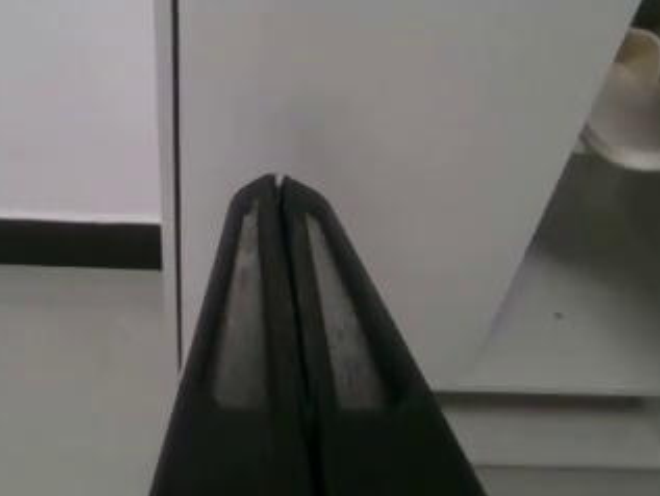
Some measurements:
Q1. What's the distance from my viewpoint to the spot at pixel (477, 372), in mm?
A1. 573 millimetres

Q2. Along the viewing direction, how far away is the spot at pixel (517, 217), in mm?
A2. 439 millimetres

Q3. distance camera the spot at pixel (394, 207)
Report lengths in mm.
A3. 417 millimetres

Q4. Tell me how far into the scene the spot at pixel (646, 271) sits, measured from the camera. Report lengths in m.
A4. 0.682 metres

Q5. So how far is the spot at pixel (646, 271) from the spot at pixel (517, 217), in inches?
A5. 11.9 inches

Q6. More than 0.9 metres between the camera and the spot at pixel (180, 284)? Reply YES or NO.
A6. NO

